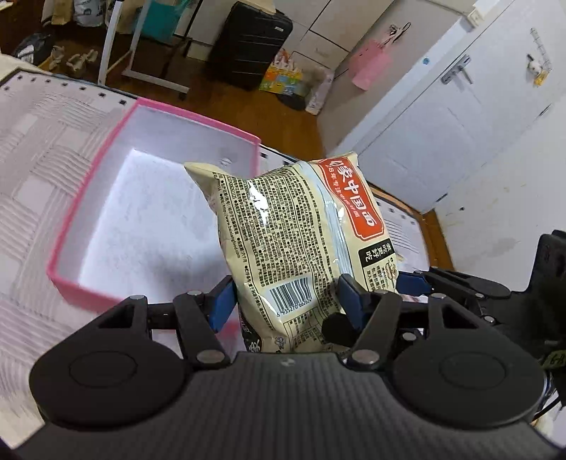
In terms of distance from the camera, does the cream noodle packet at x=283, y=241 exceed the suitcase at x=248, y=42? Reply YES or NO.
NO
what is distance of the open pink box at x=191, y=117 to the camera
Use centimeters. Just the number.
35.6
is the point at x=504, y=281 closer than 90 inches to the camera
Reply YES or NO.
YES
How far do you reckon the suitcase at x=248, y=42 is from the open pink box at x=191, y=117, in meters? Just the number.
1.207
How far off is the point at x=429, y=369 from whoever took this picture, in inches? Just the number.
2.0
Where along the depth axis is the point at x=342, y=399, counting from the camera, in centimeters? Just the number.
4.5
